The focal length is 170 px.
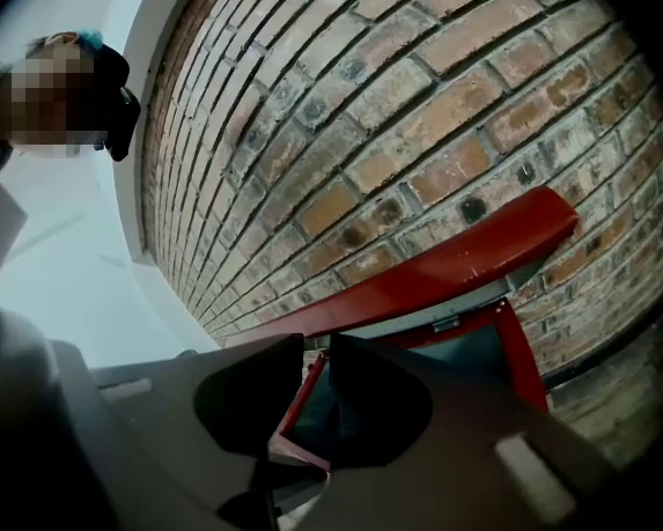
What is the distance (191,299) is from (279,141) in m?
1.033

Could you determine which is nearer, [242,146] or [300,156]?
[300,156]

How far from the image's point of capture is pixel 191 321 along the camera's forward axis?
40.60 inches

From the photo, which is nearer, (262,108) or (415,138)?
(415,138)

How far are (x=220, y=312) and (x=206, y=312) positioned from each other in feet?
0.680

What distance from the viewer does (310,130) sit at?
0.212 m

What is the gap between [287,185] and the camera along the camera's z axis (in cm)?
27.2

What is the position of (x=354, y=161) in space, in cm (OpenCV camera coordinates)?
(3.4, -14.3, 21.7)

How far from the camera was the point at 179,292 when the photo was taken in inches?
35.87

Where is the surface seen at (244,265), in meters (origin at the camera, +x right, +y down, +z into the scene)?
(-0.230, 0.003, 0.431)

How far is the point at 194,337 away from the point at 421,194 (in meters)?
1.496

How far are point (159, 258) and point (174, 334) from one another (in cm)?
54.8

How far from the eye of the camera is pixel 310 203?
0.274 m

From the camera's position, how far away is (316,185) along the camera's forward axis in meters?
0.254

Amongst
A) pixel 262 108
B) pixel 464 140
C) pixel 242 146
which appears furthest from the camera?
pixel 242 146

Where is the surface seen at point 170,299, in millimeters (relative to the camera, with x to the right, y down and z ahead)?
(-1160, 273, 975)

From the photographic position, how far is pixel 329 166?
0.232 metres

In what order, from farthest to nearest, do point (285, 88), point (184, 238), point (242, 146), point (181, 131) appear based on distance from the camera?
point (184, 238)
point (181, 131)
point (242, 146)
point (285, 88)

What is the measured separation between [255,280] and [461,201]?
0.468m

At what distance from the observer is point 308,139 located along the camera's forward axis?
22.1 cm

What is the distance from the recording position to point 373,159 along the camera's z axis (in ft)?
0.680

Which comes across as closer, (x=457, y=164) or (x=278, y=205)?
(x=457, y=164)

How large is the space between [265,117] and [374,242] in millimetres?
277
